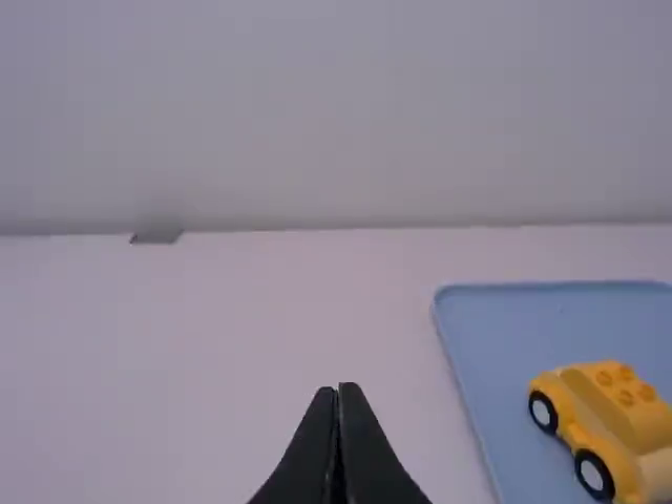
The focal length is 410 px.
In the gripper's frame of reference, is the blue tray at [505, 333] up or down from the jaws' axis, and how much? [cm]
Down by 16.4 centimetres.

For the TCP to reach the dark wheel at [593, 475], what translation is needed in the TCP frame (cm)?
Right by 16.2 centimetres, down by 16.5 centimetres, forward by 10.3 centimetres.

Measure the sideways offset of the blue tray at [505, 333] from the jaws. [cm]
Right by 15.9 centimetres.

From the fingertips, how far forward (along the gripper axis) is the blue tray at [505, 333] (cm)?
About 25.2 centimetres.

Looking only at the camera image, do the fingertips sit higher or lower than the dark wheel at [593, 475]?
Higher.

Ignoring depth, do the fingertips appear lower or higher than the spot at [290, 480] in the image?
Higher.

